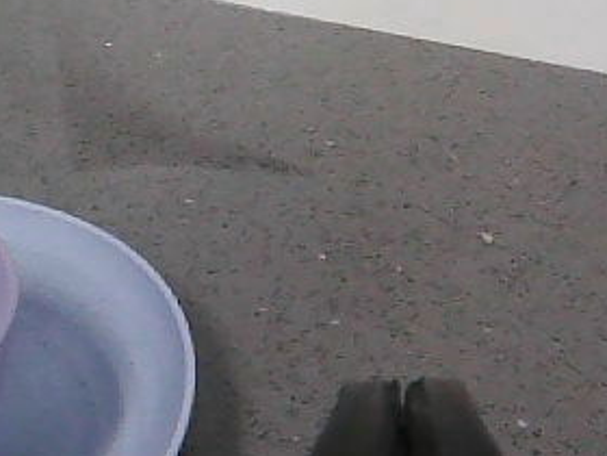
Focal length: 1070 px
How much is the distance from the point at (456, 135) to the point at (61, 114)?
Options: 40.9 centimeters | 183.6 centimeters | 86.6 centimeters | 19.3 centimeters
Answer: 19.3 centimeters
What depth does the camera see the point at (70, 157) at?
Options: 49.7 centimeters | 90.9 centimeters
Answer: 49.7 centimeters
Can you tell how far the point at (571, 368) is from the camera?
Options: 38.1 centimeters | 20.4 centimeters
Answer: 38.1 centimeters
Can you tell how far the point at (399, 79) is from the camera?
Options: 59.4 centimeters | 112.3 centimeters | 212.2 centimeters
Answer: 59.4 centimeters
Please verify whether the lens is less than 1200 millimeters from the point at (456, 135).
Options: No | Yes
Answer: Yes
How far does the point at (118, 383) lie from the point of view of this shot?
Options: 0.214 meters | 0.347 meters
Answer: 0.347 meters
